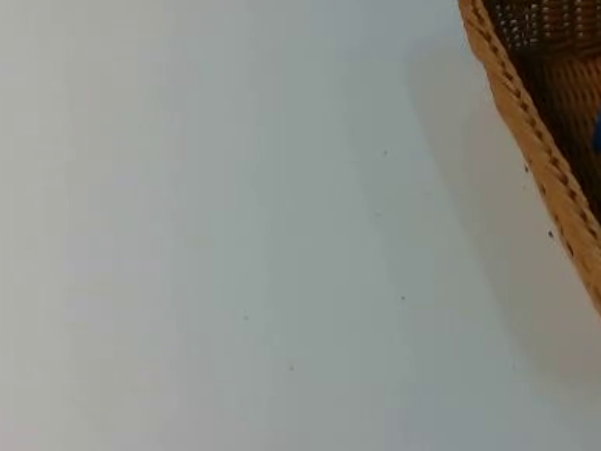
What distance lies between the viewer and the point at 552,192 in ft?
1.621

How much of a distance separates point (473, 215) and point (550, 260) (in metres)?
0.054

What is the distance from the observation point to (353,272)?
525 millimetres

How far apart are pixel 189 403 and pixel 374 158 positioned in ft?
0.674

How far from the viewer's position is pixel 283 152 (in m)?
0.597

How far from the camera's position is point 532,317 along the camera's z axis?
49.8 cm

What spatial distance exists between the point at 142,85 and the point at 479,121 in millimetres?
225

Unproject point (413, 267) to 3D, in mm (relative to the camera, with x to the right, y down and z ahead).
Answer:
(63, 24, 526)

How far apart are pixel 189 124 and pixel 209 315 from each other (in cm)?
16.0

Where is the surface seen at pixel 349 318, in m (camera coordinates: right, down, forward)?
(0.026, 0.050, 0.502)

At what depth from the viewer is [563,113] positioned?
0.604 meters

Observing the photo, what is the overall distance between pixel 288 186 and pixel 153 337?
13.2 centimetres

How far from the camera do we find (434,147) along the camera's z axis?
59.6 cm

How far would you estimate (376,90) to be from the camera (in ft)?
2.094

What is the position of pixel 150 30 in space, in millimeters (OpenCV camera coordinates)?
(-105, -138, 693)

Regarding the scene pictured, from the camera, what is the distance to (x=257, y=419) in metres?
0.460

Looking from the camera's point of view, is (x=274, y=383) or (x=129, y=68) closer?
(x=274, y=383)

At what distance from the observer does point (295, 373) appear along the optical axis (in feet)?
1.569

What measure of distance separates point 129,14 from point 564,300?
0.385 meters
